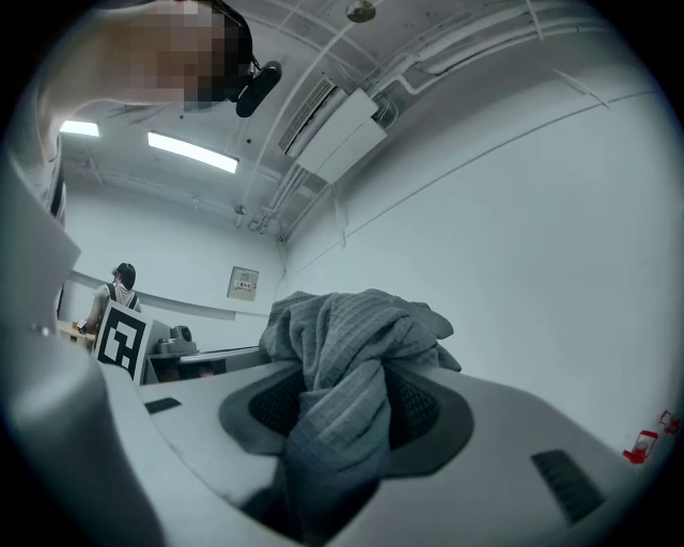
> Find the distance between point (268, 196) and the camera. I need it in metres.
The distance from the camera to point (268, 196) is 2.45 metres.
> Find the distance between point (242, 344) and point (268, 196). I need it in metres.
Between point (242, 344) and point (268, 196), the distance is 2.54 metres.
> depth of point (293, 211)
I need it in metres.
The distance between the lens and point (293, 211) is 2.72 metres.
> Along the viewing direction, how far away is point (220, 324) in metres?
The camera sees point (220, 324) at a depth of 2.18 metres.
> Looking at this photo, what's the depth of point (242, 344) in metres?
Point (242, 344) has a depth from the camera of 2.30 metres.
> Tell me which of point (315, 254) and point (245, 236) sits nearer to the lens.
In this photo, of point (315, 254) and point (245, 236), the one closer to the camera is point (315, 254).
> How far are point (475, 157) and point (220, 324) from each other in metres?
The direct distance between point (475, 157) and point (220, 324) works out to 3.59 metres.
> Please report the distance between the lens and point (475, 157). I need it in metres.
Measured from the camera, point (475, 157) is 0.78 metres away.
